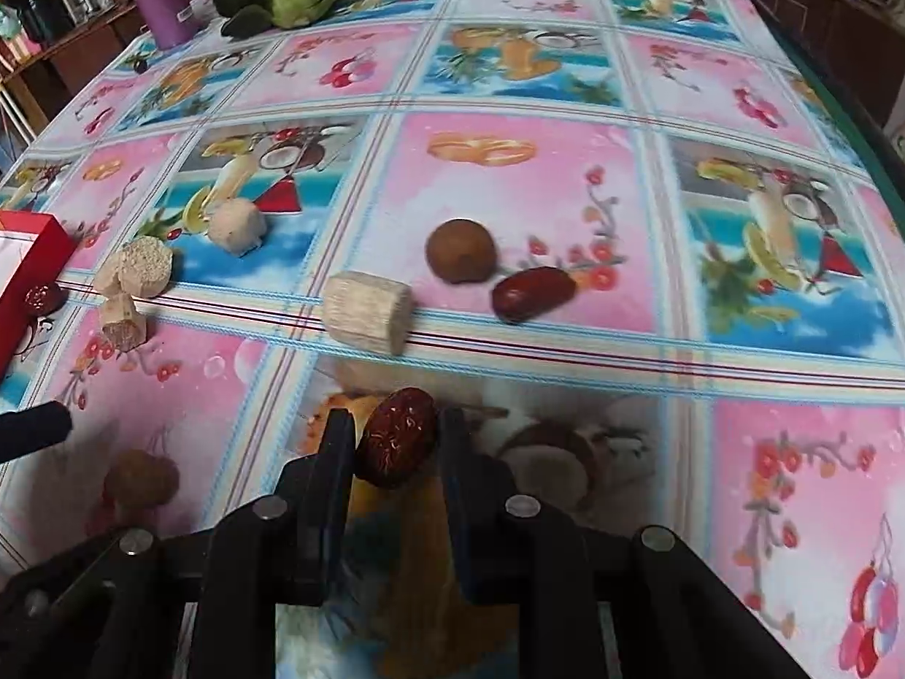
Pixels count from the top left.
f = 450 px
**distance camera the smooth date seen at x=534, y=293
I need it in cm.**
14.8 cm

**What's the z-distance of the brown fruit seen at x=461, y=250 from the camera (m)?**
0.156 m

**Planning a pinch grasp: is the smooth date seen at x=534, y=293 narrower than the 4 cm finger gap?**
Yes

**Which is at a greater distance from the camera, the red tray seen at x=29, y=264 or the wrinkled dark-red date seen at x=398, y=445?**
The red tray

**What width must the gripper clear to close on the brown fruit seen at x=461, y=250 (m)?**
0.027 m

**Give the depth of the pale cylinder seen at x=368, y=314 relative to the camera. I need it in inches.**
5.6 in

